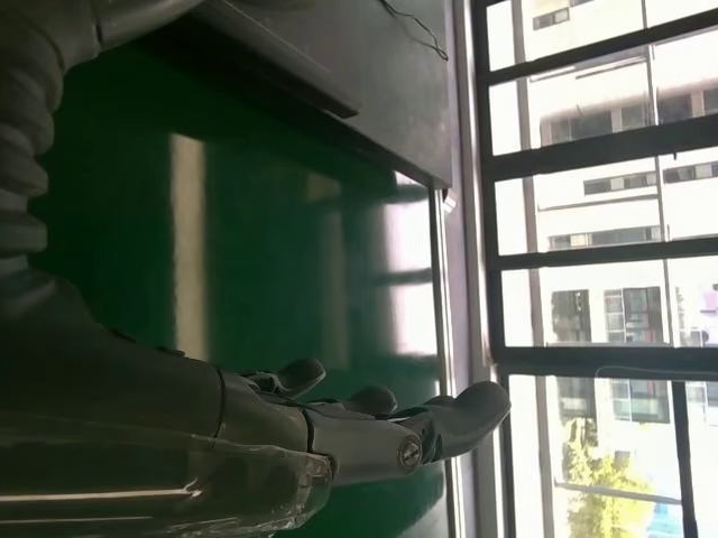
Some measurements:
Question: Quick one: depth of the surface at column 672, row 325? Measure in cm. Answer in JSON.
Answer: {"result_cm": 153.0}

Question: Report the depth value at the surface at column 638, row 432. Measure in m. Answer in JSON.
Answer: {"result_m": 1.592}

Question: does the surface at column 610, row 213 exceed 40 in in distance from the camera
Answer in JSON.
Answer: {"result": true}

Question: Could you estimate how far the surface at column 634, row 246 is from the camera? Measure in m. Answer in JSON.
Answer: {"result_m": 1.601}

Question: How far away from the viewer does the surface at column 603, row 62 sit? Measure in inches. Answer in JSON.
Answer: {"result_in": 65.3}

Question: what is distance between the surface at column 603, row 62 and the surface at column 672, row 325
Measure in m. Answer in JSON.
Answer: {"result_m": 0.936}

